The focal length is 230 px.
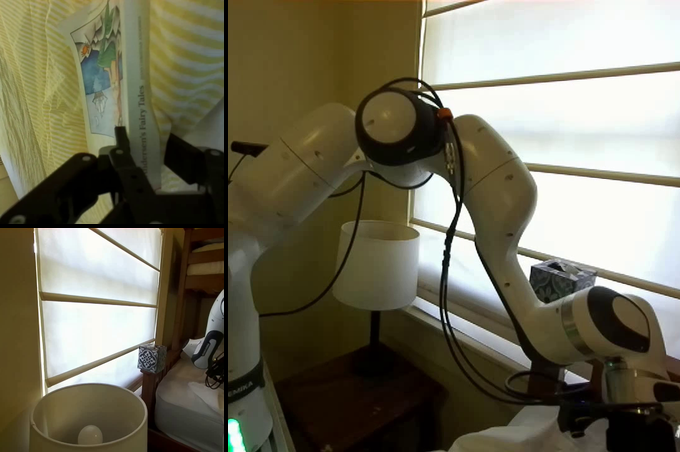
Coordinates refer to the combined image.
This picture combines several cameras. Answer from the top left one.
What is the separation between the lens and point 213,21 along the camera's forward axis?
0.371 feet

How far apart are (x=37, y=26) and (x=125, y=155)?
0.340m

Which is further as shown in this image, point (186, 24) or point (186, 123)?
point (186, 123)

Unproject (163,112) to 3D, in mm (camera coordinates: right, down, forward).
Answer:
(32, 1, 142)

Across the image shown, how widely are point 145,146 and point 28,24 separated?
14.52 inches

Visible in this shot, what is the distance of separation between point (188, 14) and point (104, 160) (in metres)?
0.088

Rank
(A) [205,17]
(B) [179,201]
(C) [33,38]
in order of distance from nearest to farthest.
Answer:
(B) [179,201] → (A) [205,17] → (C) [33,38]

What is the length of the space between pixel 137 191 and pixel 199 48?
7.9 cm

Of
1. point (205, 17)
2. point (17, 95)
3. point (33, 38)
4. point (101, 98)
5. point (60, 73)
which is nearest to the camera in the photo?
point (205, 17)

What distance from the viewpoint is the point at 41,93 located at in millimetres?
432

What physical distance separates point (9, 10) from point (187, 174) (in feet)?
1.617

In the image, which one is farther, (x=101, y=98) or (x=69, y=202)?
(x=101, y=98)

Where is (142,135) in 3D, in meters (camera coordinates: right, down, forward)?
(0.018, 0.014, 0.137)

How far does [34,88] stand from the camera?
17.51 inches

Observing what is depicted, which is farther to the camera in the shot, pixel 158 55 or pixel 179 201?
pixel 158 55

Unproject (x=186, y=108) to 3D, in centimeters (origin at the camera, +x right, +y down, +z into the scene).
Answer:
(4.5, -0.2, 14.1)

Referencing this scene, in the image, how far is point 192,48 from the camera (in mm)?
121

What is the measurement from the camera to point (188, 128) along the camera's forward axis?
0.496ft

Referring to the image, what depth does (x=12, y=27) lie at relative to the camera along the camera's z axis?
466 millimetres

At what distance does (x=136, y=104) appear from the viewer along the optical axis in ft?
0.441

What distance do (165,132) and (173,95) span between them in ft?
0.078

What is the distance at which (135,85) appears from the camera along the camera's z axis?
13.3 cm

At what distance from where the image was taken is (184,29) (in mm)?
120
